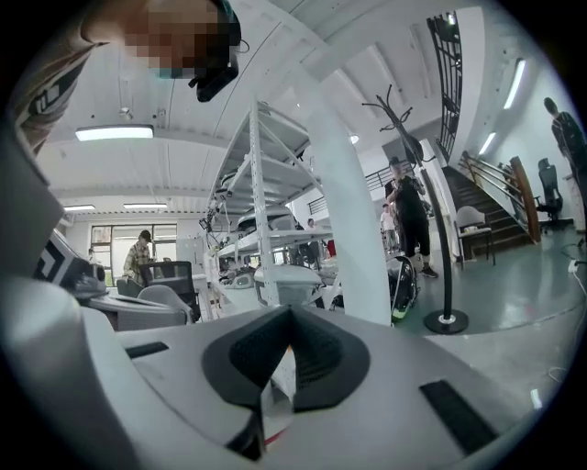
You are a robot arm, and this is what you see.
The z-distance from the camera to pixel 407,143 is 63.7 cm.
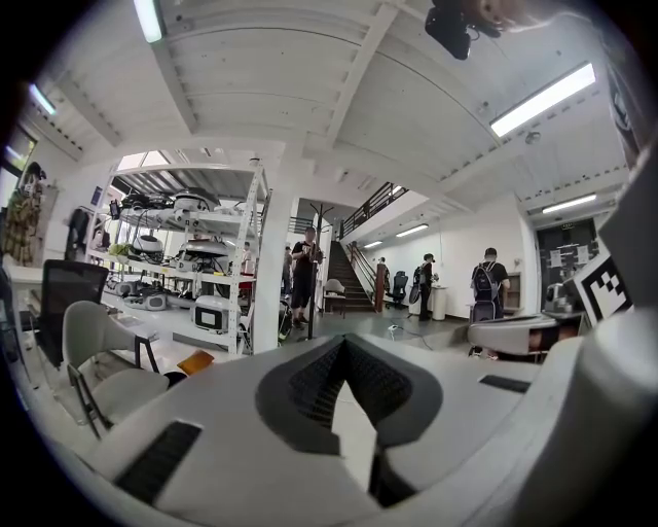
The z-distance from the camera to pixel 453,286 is 281.7 cm.
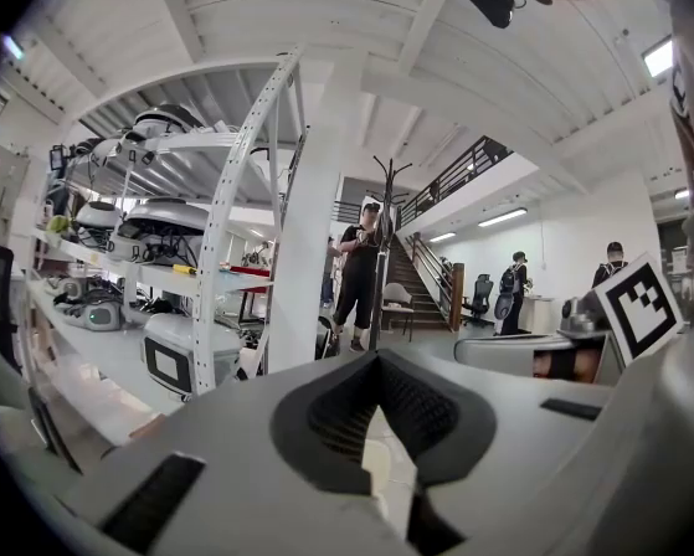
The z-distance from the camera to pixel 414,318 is 294.8 cm.
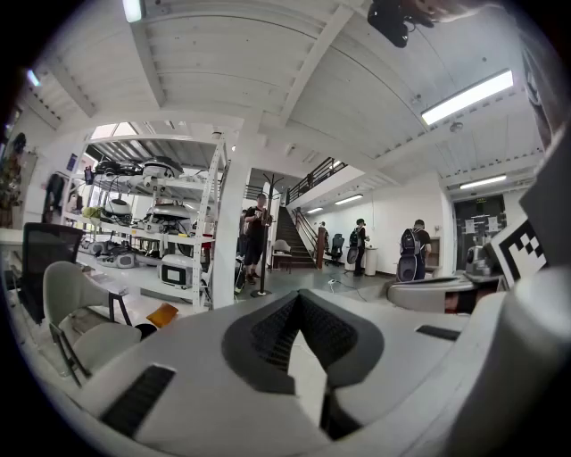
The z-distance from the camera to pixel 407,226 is 249.8 cm.
